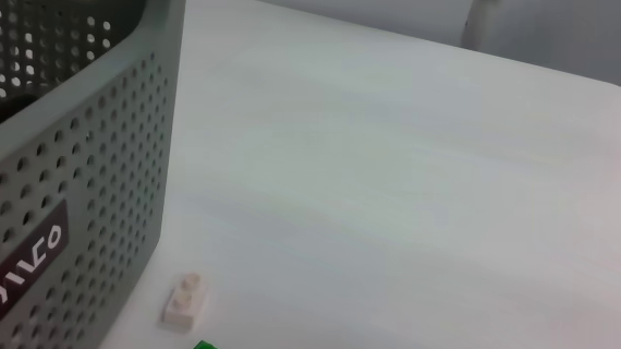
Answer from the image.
Width across the white block located at [183, 299], please. No need to be exact. 17 millimetres
Figure out the length of the white block located at [183, 299]. No need to be exact. 32 millimetres
